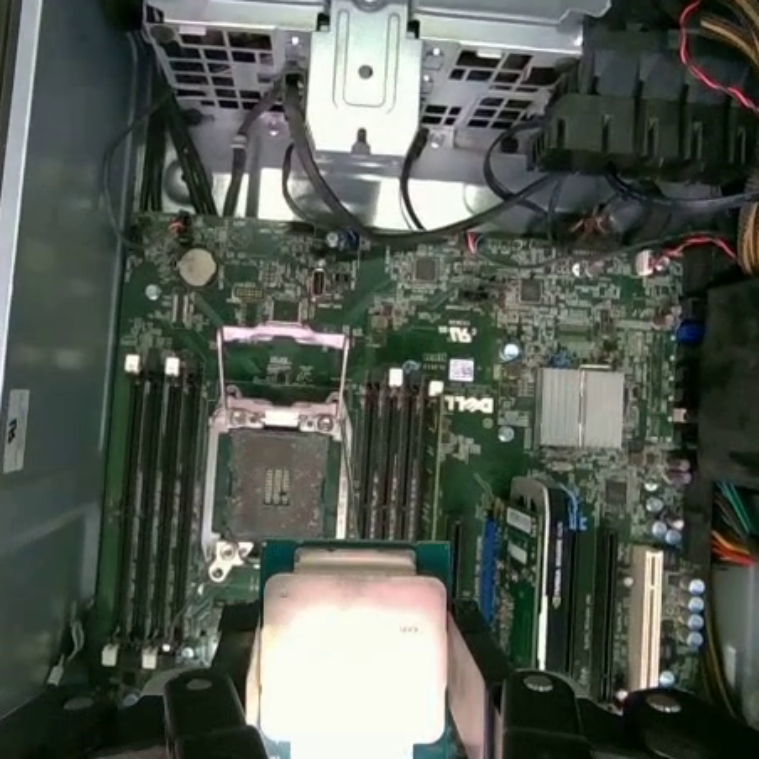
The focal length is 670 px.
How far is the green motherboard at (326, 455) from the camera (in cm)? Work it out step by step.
Real size: about 30.4 cm
Edges: (110, 444), (680, 473)
Size in the image = sqrt((680 - 110)^2 + (473 - 444)^2) = 571 px
Depth = focal length * real size / size in the image = 670 * 30.4 / 571 = 35.7 cm
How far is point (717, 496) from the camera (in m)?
0.333
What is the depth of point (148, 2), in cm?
28.7
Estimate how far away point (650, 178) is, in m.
0.321
